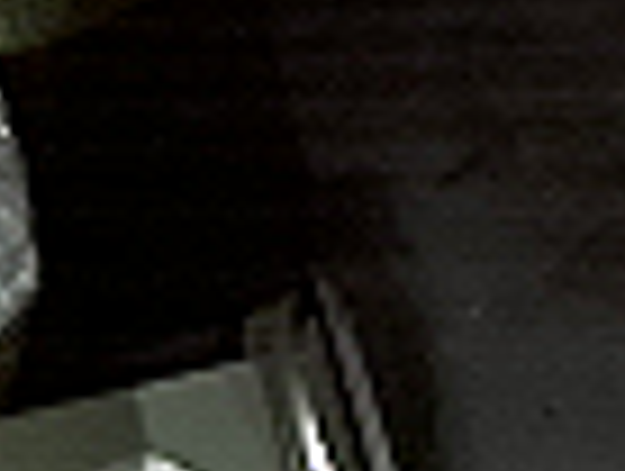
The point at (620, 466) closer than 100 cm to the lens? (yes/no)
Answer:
Yes.
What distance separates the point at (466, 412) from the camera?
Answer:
Its depth is about 40.2 cm.
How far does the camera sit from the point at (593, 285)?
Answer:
The point at (593, 285) sits about 39.8 cm away.
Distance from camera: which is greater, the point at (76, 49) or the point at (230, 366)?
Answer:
Farther: the point at (76, 49)
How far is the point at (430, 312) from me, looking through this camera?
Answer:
Estimated at 41.4 cm.
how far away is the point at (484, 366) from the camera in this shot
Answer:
The camera is 40.4 cm from the point at (484, 366).
